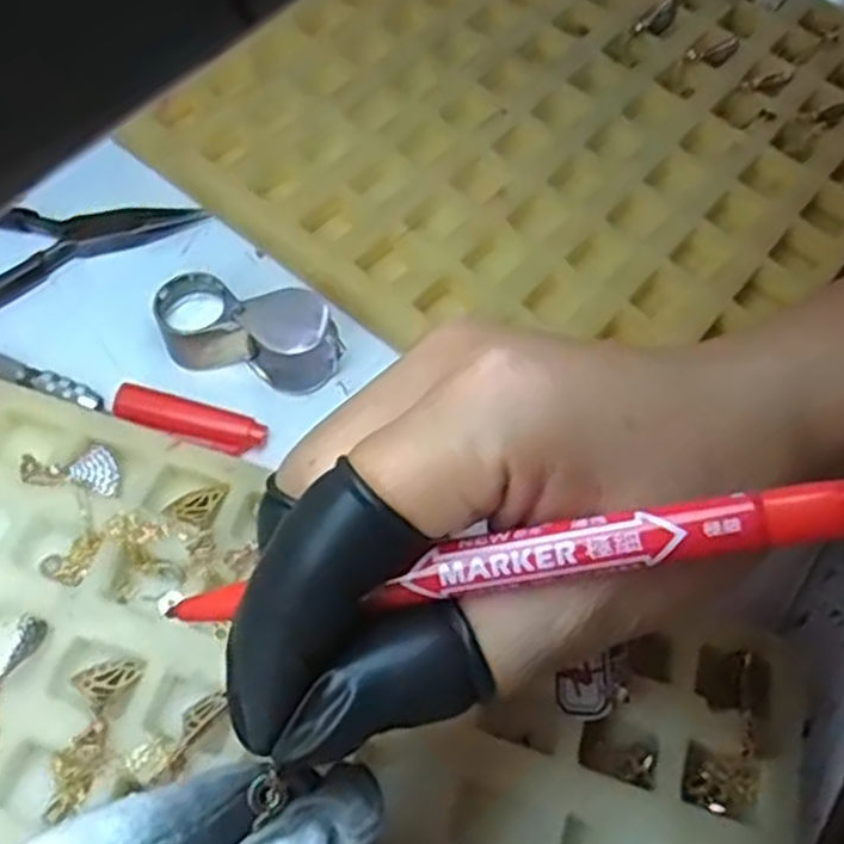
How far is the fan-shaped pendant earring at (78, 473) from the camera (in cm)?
25.0
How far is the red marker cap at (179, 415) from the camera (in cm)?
27.5
